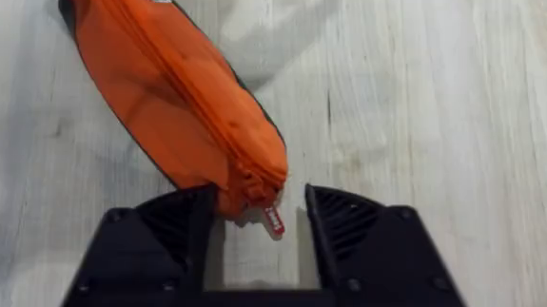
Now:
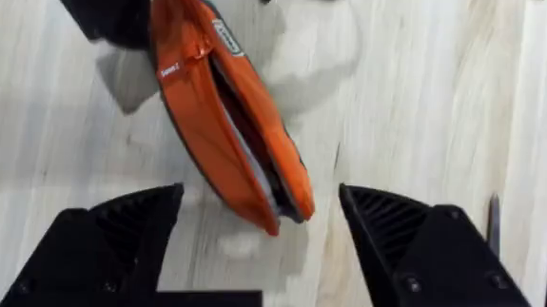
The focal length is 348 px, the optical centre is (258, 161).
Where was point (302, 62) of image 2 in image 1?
[260, 9]
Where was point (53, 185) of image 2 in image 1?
out of view
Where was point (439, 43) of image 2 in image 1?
out of view
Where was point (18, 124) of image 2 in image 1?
out of view
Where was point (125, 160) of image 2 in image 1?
[56, 155]
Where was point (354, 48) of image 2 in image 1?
out of view
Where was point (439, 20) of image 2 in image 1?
out of view
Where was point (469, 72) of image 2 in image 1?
out of view
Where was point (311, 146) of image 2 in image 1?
[291, 102]
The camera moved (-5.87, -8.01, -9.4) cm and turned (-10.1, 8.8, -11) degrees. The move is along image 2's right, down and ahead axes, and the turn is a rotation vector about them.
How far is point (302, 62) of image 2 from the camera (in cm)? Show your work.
Same point in image 1: (260, 9)
Lens distortion: small
Without the rotation = (260, 9) rotated by (10.1, -8.8, 11) degrees = (242, -73)
Parallax in y = -73 − 62 = -135 px
Pixels from centre = -73 − 161 = -234 px
Depth = (focal length × move down − pixels from centre × move ahead) / parallax = (348 × (-8.01) − (-234) × (-9.4)) / (-135) = (-2787.48 − 2199.6) / (-135) = -4987.08 / (-135) = 36.9 cm
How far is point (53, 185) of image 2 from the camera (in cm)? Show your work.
Same point in image 1: out of view, so can't triangulate
Depth by eye ≈ 30.9 cm
